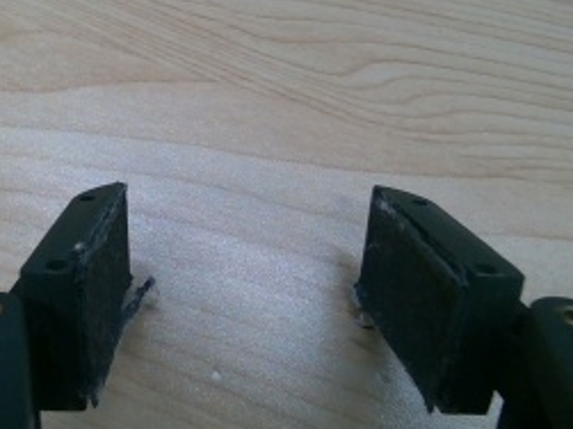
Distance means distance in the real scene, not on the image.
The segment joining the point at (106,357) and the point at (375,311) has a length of 0.05 meters.
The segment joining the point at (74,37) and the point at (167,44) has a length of 0.03 meters.
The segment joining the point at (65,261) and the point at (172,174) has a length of 0.06 meters.
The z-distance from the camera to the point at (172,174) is 0.12 meters.
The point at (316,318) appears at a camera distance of 0.11 meters.
